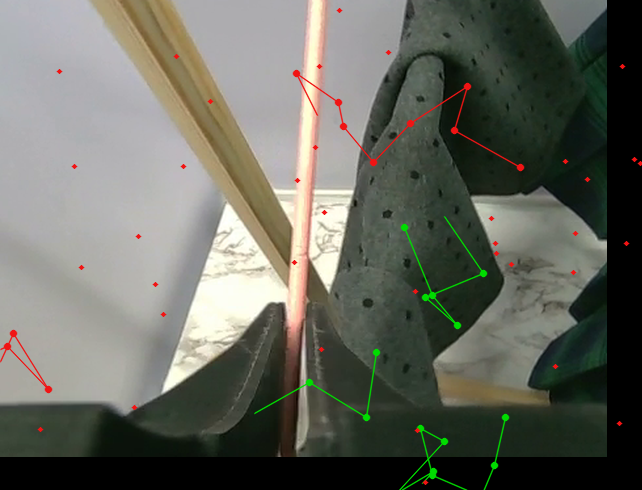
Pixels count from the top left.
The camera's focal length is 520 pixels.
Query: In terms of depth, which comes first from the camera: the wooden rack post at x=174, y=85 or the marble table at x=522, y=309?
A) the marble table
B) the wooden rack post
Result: B) the wooden rack post
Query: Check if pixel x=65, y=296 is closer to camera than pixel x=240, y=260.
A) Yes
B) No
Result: A) Yes
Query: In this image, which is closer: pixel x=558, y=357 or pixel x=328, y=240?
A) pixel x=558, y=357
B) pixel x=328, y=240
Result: A) pixel x=558, y=357
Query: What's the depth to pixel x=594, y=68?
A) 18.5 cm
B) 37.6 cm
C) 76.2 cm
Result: B) 37.6 cm
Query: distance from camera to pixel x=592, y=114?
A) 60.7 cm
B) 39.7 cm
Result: B) 39.7 cm
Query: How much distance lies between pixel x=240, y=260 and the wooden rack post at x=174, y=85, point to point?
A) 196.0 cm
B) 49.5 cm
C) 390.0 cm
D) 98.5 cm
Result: B) 49.5 cm
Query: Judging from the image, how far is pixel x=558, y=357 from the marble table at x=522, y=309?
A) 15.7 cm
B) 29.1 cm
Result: A) 15.7 cm
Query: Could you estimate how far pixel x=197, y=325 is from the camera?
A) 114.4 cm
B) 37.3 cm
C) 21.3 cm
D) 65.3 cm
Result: D) 65.3 cm
